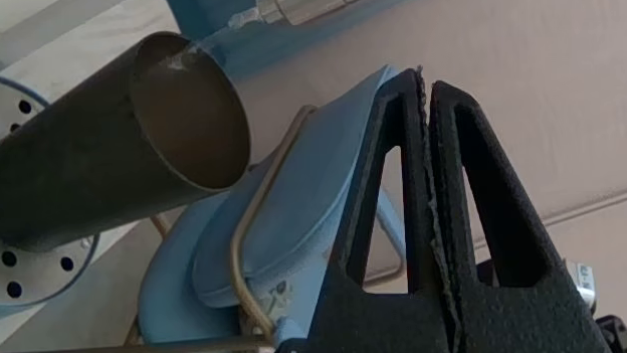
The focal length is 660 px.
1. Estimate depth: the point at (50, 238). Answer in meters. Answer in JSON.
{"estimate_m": 0.34}
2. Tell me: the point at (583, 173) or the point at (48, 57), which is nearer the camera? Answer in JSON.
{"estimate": "point at (48, 57)"}
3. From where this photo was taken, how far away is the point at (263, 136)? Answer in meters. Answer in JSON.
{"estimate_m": 1.45}
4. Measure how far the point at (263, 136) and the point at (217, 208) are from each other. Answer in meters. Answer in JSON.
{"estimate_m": 0.34}
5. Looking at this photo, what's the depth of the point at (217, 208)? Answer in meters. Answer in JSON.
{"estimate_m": 1.16}
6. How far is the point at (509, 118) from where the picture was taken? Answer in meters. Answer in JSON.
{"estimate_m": 1.28}
